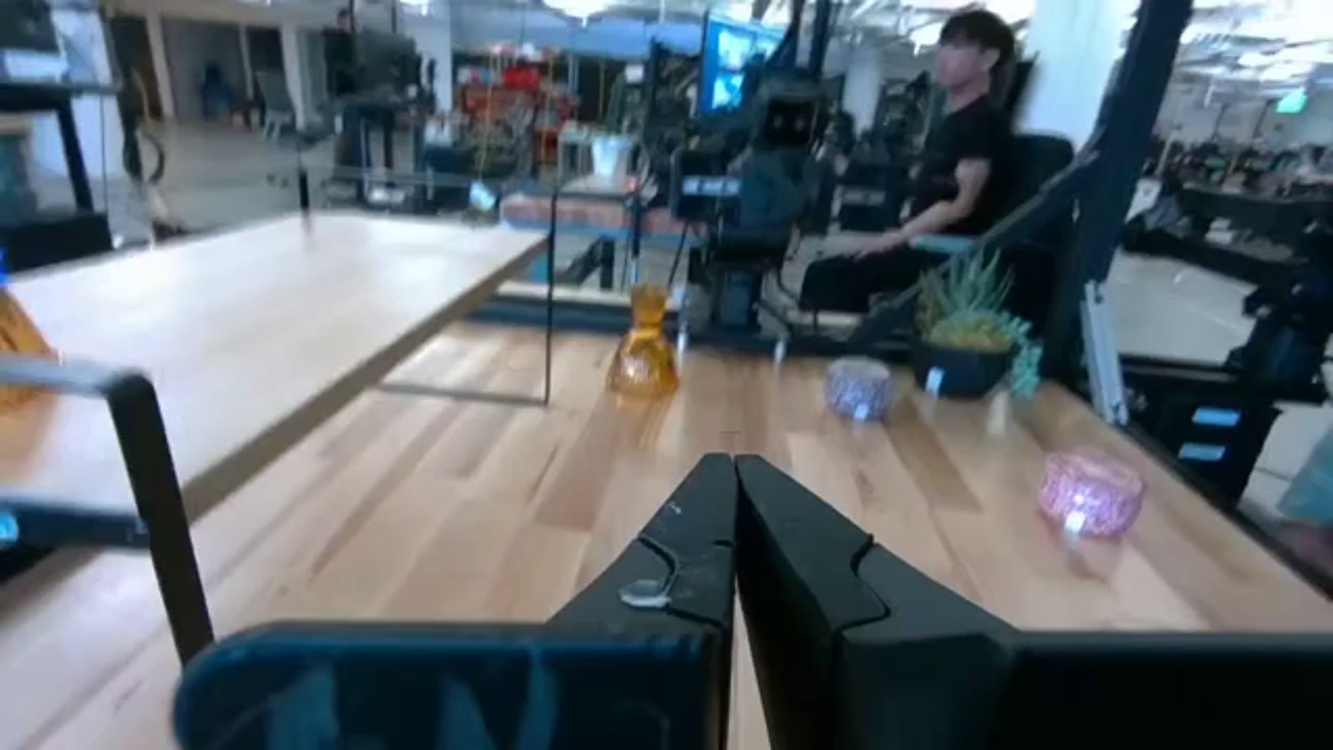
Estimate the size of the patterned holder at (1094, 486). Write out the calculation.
Real span ≈ 6.0 cm
Edges: (1085, 535), (1099, 454)
Span in the image = √((1099 − 1085)² + (535 − 454)²) = 82 px
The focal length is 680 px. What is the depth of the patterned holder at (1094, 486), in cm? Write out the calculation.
Depth = focal length × real span / span in the image = 680 × 6.0 / 82 = 49.8 cm
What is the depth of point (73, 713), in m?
0.29
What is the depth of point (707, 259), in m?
0.77
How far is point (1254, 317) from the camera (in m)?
0.79
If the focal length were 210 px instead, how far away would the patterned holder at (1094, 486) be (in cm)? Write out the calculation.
Depth = focal length × real span / span in the image = 210 × 6.0 / 82 = 15.4 cm
